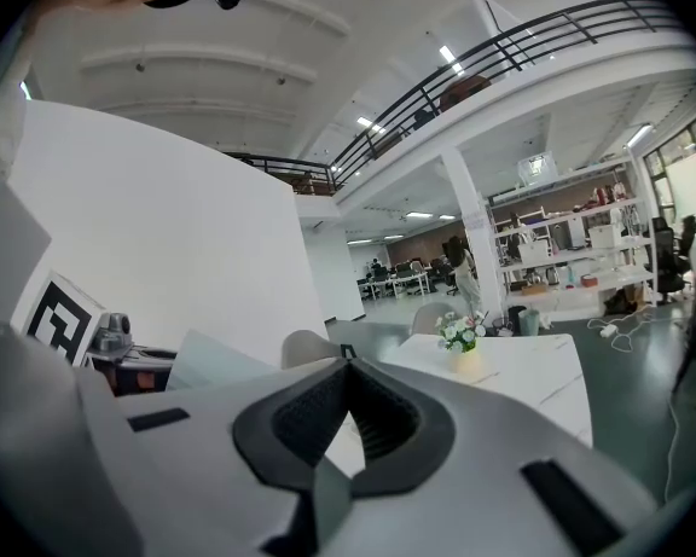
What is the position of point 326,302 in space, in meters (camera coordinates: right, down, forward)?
(-0.564, 0.649, 4.843)

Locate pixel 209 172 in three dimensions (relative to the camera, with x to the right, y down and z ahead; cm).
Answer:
(-104.3, -79.0, 105.5)

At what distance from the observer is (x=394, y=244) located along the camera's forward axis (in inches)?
265.76

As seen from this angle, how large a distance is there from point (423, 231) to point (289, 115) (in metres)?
5.768

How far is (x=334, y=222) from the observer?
168.35 inches

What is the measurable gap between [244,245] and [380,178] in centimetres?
249.2

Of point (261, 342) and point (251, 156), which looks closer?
point (261, 342)

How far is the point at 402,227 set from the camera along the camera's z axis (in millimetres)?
6083

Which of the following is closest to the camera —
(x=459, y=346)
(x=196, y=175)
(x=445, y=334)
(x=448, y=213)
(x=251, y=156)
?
(x=459, y=346)

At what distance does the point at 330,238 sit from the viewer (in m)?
5.161

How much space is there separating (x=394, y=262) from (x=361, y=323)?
3273mm

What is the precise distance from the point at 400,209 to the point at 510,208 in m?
3.767

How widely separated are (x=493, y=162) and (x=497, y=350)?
3.937 metres

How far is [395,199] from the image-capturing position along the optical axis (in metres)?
4.125

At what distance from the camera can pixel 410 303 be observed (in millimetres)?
5205

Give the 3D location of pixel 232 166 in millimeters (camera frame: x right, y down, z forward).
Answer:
(-934, -898, 1182)

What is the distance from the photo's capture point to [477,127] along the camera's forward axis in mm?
1487

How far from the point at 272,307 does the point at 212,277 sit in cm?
46.6

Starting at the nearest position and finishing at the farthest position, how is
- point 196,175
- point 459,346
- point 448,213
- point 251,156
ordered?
point 459,346 → point 196,175 → point 251,156 → point 448,213

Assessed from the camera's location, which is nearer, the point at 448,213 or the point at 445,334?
the point at 445,334

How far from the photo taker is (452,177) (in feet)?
6.386

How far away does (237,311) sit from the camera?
1104 mm

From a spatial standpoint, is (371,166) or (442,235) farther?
(442,235)
